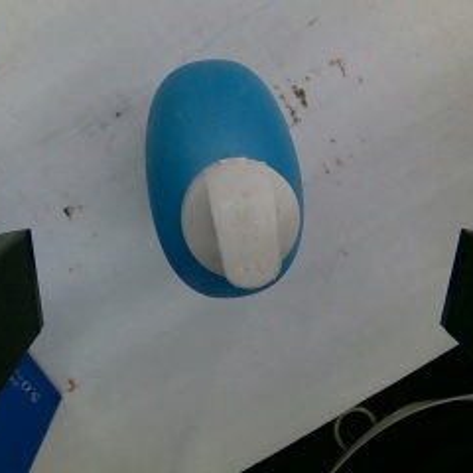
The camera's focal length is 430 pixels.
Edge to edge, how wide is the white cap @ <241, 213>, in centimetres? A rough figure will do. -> about 3 centimetres
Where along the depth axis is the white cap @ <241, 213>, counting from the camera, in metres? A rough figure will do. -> about 0.11 metres
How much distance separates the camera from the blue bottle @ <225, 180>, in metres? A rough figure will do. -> about 0.11 metres
